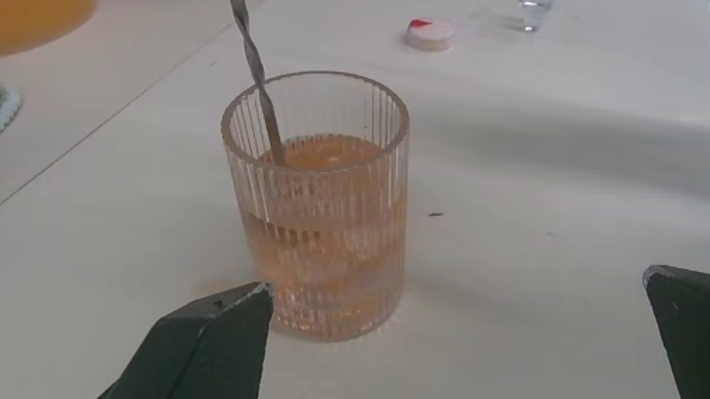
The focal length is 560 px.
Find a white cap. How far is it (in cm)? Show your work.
Location: (427, 34)
Edges: (407, 32), (454, 37)
Apparent size = sqrt((454 - 407)^2 + (37 - 32)^2) = 47 px
Physical size ≈ 3.6 cm
Distance = focal length * physical size / apparent size = 560 * 3.6 / 47 = 42.9 cm
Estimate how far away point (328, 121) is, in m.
0.230
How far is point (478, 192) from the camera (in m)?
0.318
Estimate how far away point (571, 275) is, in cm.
27.5
